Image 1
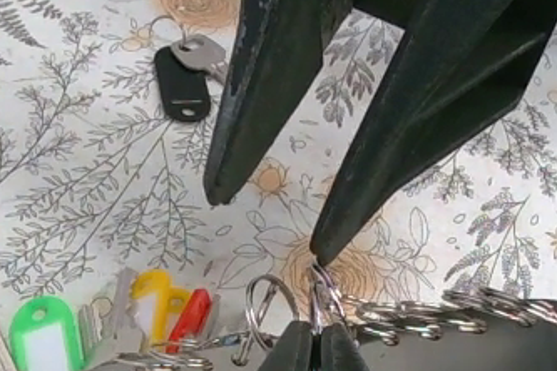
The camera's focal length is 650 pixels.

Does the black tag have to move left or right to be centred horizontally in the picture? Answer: Right
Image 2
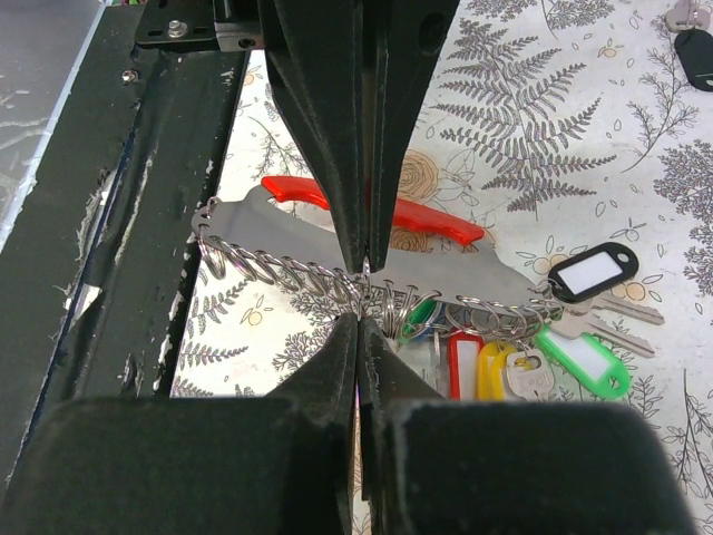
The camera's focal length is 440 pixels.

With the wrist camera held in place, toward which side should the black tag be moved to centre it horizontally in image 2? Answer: Left
